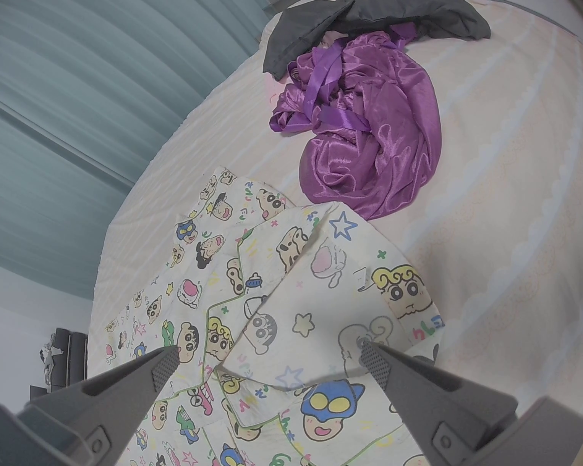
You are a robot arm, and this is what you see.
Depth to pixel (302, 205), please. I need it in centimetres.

22.4 cm.

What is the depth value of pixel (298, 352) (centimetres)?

15.6 cm.

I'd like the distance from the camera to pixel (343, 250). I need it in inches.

6.9 in.

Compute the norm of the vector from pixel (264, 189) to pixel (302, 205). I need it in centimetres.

5.3 cm.

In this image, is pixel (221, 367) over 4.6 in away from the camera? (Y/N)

Y.

